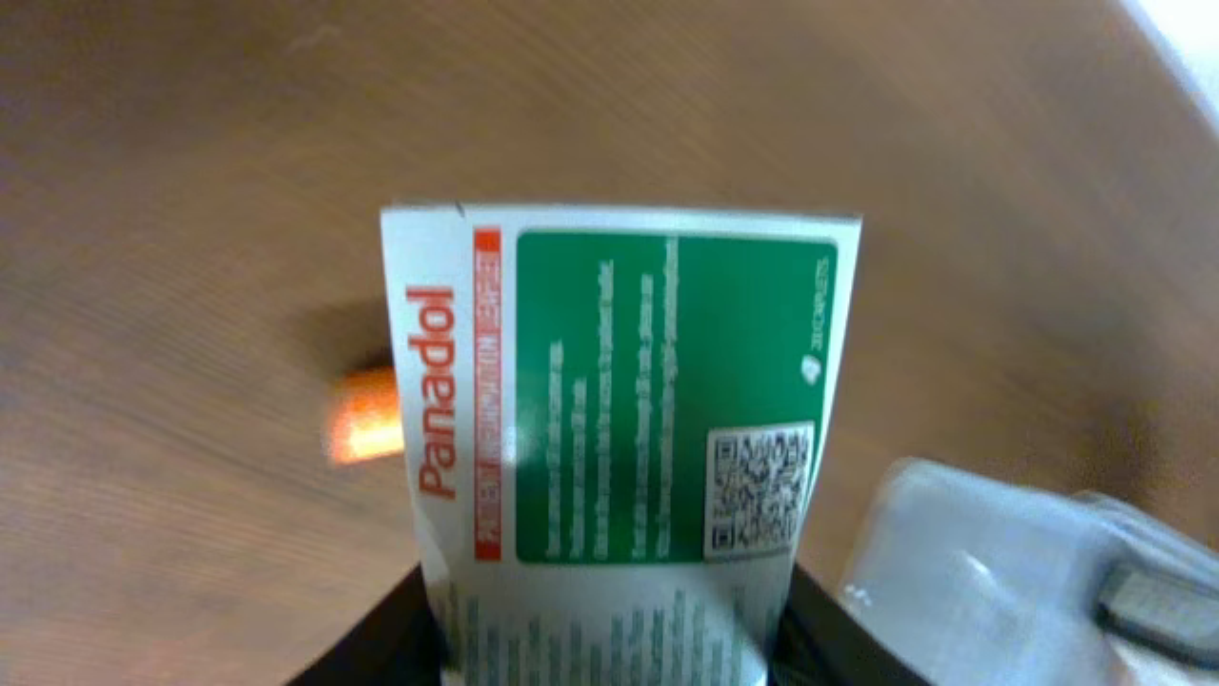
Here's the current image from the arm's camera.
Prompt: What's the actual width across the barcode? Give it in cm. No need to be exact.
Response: Around 1 centimetre.

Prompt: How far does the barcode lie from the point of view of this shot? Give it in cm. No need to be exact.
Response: Around 6 centimetres.

